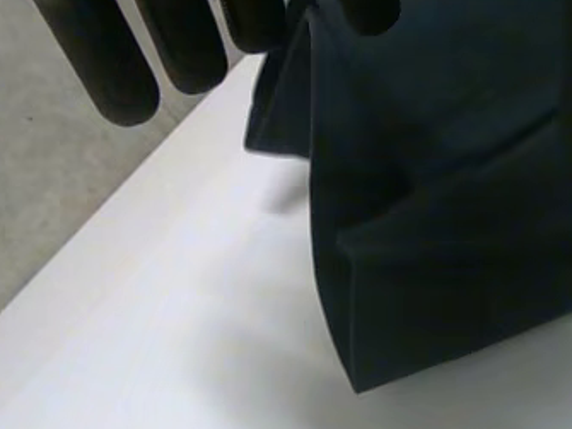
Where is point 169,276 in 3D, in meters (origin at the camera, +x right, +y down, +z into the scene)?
(-0.067, 0.035, 0.402)

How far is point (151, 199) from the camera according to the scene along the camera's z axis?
50.6 cm

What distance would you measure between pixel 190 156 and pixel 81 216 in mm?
111

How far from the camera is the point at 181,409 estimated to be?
0.31 meters

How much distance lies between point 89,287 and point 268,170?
14.9cm

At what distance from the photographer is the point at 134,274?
17.07 inches

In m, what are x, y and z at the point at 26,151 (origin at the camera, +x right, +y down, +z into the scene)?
(-0.202, -0.050, 0.536)

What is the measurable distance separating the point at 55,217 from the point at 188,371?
276 millimetres

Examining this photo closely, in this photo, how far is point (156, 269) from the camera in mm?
419

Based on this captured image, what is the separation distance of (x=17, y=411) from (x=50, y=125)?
23.2 cm

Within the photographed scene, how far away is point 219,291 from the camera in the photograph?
35.7cm

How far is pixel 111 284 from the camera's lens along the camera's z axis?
1.461ft

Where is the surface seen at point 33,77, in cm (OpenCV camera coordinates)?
(-19.7, -10.8, 53.2)

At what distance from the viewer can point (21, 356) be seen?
0.45 metres

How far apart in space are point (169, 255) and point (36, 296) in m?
0.15

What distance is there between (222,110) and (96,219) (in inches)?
5.27

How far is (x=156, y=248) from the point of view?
0.44 meters

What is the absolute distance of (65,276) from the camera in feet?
1.66
